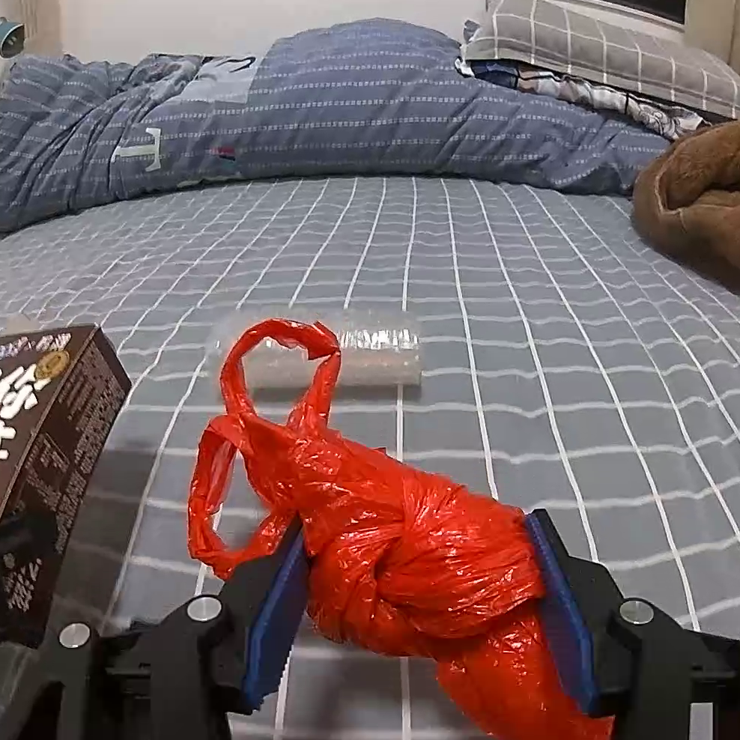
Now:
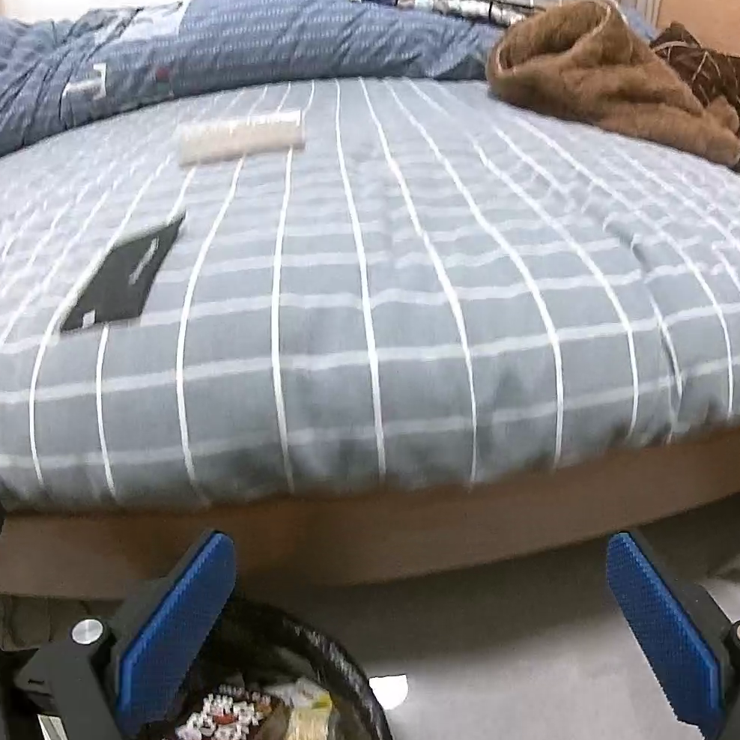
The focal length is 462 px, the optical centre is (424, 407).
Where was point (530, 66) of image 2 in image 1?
[701, 212]
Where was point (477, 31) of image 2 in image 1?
[612, 129]
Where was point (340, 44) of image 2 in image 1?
[449, 135]
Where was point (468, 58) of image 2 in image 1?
[603, 166]
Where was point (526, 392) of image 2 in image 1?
out of view
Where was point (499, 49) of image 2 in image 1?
[658, 177]
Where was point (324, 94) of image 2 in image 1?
[431, 212]
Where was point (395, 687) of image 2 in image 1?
out of view
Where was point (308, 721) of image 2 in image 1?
out of view
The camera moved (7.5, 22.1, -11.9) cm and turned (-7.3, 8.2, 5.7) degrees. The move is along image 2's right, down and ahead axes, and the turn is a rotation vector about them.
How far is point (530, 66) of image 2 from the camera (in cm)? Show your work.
Same point in image 1: (701, 212)
Lens distortion: too large to triangulate
Depth by eye ≈ 57.5 cm
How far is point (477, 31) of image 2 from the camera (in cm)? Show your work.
Same point in image 1: (612, 129)
Lens distortion: too large to triangulate
Depth by eye ≈ 78.7 cm
